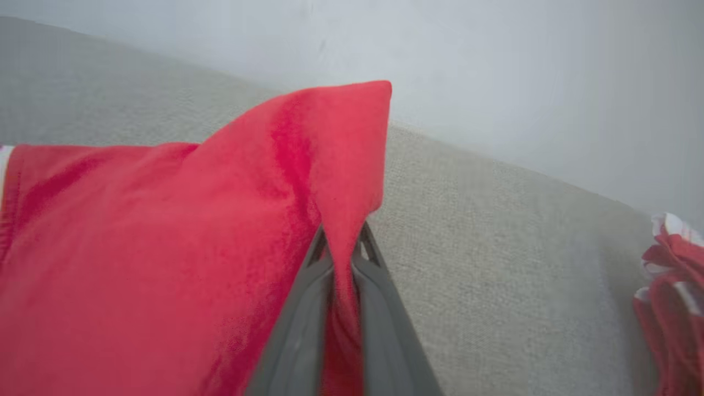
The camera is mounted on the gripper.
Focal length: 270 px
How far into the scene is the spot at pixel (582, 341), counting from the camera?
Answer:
roughly 17.2 cm
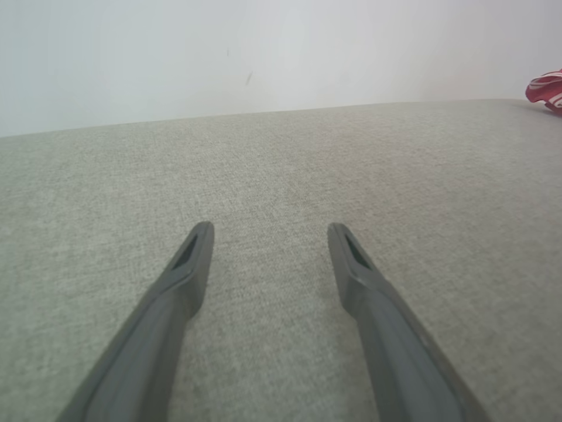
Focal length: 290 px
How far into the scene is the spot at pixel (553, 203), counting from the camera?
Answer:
roughly 16.4 cm
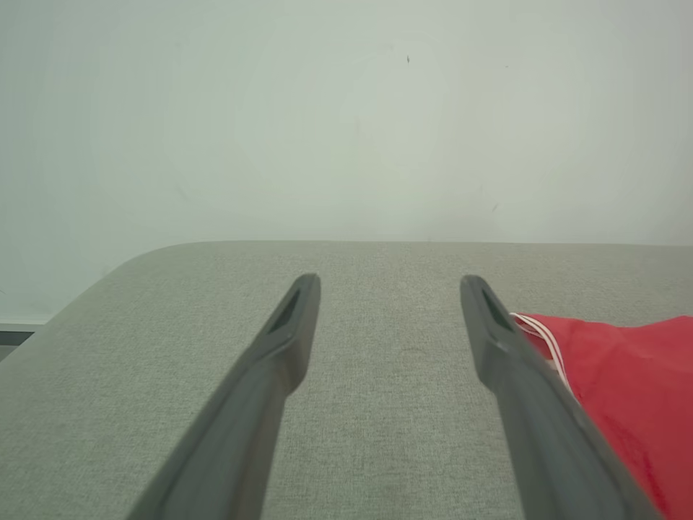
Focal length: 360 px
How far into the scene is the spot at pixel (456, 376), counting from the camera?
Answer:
roughly 27.0 cm
